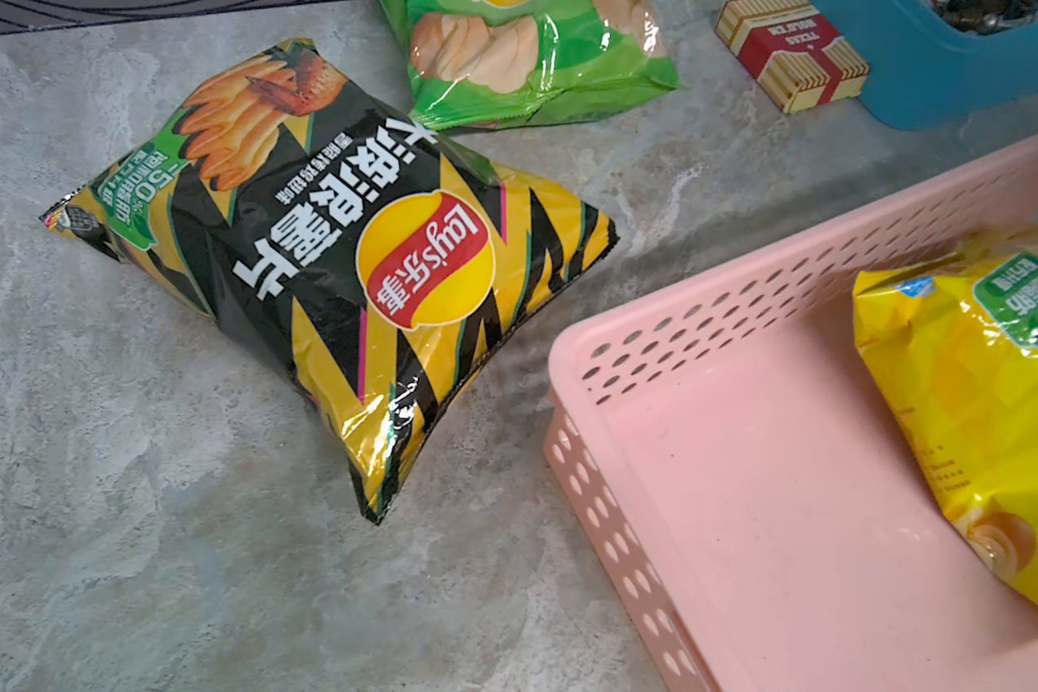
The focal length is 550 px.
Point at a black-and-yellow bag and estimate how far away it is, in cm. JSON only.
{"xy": [324, 226], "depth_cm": 22.5}
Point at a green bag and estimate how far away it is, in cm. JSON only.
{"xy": [525, 29], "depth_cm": 29.2}
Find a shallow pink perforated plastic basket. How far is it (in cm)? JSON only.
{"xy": [798, 580], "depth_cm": 24.8}
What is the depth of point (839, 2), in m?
0.388
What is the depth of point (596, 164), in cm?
34.5
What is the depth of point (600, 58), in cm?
30.7
